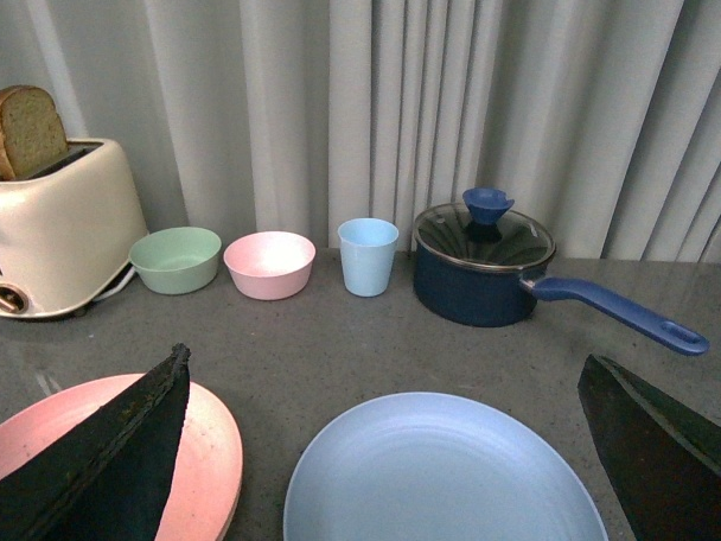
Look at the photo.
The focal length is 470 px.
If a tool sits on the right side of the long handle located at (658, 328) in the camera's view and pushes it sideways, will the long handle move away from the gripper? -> no
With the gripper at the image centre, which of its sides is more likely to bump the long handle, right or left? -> right
